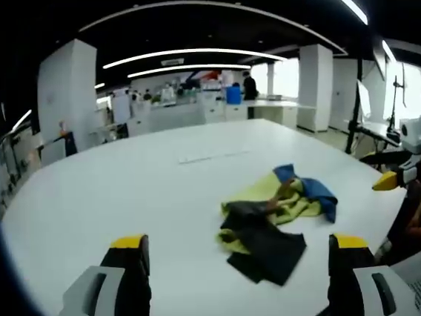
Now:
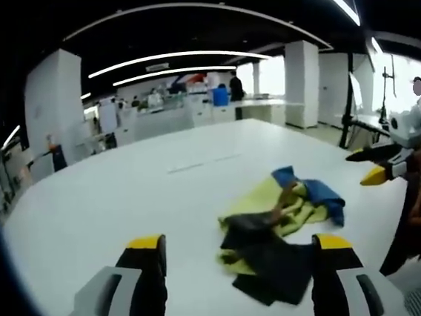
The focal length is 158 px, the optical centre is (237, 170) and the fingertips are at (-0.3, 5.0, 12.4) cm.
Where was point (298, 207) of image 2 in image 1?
[293, 201]
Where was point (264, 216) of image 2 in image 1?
[261, 205]
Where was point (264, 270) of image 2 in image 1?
[257, 251]
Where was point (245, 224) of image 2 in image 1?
[243, 210]
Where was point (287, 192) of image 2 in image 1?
[286, 187]
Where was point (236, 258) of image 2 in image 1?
[234, 238]
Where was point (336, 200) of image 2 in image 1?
[330, 198]
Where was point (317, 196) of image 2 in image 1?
[312, 193]
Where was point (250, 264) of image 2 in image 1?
[245, 244]
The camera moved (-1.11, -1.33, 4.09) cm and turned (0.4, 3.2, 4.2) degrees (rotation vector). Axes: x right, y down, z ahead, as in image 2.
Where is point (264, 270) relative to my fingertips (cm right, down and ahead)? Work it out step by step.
Same point in image 1: (257, 251)
Lens distortion: too large to triangulate
Estimated depth ≈ 18.7 cm
Right of the camera ≈ 3.7 cm
Down from the camera ≈ 14.0 cm
From the fingertips = (right, down, depth) - fingertips = (3.7, 14.0, 18.7) - (-0.3, 5.0, 12.4) = (4.0, 9.0, 6.3) cm
Between the fingers? no
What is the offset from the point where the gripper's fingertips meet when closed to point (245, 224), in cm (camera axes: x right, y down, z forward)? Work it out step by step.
Same point in image 1: (243, 210)
Lens distortion: too large to triangulate
Estimated depth ≈ 23.8 cm
Right of the camera ≈ 1.3 cm
Down from the camera ≈ 8.6 cm
From the fingertips = (right, down, depth) - fingertips = (1.3, 8.6, 23.8) - (-0.3, 5.0, 12.4) = (1.6, 3.6, 11.4) cm
Between the fingers? no
